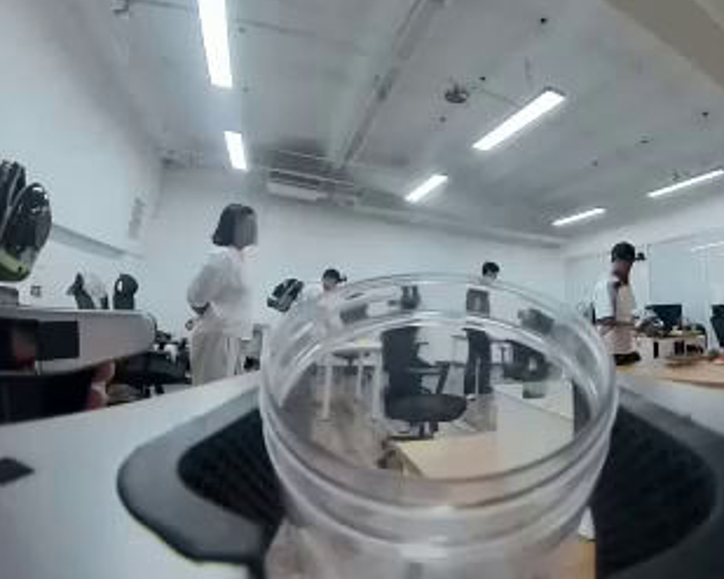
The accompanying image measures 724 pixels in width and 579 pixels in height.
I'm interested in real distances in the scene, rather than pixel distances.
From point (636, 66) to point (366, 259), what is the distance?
16.634 feet

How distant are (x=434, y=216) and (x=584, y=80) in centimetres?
370.5

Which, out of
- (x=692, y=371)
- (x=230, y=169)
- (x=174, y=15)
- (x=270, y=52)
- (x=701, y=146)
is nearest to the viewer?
(x=692, y=371)

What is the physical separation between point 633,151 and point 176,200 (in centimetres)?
763.9

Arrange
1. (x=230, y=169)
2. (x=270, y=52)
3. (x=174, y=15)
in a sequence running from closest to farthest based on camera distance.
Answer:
(x=174, y=15)
(x=270, y=52)
(x=230, y=169)

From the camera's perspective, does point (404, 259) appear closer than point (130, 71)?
No

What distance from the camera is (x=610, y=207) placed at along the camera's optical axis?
587.5cm

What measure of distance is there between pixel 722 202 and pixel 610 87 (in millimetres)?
3113

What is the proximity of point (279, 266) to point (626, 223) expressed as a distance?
21.286 feet

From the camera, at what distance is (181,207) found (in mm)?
5843

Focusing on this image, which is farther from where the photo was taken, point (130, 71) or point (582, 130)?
point (582, 130)

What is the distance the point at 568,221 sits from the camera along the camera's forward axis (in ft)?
19.909

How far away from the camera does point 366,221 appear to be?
6442mm

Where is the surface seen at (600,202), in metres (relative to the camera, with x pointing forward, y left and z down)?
(6.088, -4.877, -1.614)

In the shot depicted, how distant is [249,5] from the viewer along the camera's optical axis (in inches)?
96.97

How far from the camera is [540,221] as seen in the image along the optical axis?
6785mm

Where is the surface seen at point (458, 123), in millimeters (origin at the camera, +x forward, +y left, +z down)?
(4382, -1280, -2269)

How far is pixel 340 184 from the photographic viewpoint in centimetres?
578.2

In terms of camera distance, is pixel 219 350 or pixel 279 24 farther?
pixel 279 24

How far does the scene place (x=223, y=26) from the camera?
2.013m

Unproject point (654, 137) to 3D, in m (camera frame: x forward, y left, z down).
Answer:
(3.728, -4.233, -2.055)

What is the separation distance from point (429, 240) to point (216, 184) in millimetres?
3990

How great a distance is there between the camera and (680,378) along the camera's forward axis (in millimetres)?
1535
